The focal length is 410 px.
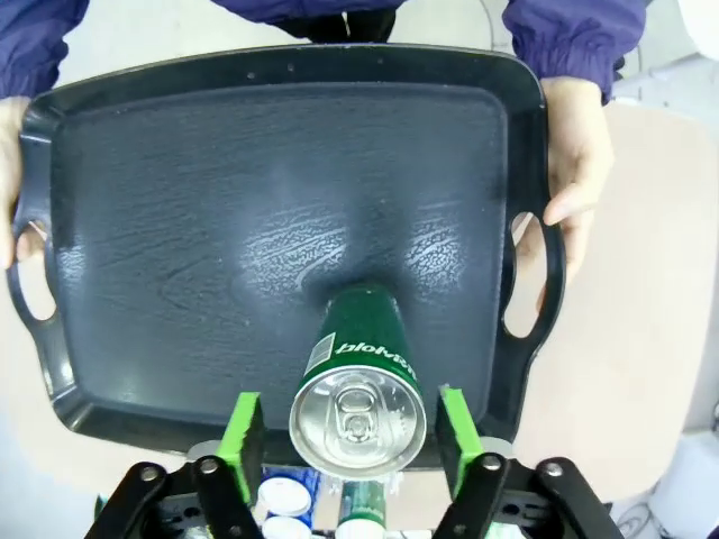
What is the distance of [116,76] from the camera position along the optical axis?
0.732 feet

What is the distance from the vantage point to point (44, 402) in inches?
20.42

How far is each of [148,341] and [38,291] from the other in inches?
13.78

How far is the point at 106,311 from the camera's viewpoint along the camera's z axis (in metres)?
0.301

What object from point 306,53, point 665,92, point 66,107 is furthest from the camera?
point 665,92

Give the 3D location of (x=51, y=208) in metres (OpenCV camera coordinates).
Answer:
(-0.267, -0.063, 0.278)

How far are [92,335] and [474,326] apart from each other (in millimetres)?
324

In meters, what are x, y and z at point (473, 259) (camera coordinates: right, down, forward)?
(0.082, -0.015, 0.289)

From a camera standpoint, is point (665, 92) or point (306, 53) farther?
point (665, 92)

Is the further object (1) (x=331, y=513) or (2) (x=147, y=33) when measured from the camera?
(2) (x=147, y=33)

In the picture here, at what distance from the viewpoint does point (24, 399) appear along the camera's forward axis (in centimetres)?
52.1

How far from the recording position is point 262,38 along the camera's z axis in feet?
3.935

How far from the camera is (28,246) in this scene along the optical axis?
257 millimetres

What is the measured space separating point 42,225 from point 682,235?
0.724 meters

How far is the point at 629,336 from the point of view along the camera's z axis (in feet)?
1.502

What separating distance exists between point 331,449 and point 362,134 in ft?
0.681

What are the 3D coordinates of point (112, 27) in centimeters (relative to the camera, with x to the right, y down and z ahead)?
(-98.8, -101.3, 118.7)

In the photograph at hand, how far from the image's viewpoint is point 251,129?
0.885 ft

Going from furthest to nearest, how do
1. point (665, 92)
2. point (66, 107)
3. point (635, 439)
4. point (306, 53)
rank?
point (665, 92), point (635, 439), point (66, 107), point (306, 53)

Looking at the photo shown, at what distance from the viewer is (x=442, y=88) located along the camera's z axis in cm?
26.0

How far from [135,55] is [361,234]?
4.958ft

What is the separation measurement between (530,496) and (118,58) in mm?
1756

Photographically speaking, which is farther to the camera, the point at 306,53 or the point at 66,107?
the point at 66,107
